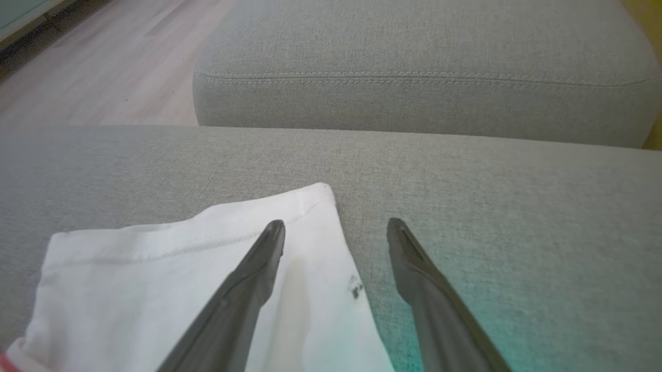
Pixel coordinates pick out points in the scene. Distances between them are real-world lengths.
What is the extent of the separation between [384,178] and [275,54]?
0.763 feet

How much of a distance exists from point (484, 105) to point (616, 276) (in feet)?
0.651

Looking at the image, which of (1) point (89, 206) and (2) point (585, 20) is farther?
(2) point (585, 20)

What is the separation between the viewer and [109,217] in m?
0.142

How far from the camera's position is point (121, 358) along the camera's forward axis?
0.095 metres

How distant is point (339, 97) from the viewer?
27.5 cm

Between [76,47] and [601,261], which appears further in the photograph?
[76,47]

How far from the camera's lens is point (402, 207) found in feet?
0.413

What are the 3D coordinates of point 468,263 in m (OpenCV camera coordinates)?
(0.057, 0.024, 0.106)

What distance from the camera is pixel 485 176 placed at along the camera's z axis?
0.137 metres

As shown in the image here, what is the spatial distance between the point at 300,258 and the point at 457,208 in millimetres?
79

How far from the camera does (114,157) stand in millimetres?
182

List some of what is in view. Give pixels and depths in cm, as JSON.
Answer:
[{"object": "white sleeve", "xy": [181, 268], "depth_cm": 11.8}]

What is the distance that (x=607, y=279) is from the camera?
3.80 inches

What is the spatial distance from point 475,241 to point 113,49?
1798 millimetres

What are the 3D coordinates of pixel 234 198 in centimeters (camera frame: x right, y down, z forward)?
(-5.4, -0.4, 14.1)

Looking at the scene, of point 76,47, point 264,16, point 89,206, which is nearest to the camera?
point 89,206

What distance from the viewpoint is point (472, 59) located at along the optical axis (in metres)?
0.240
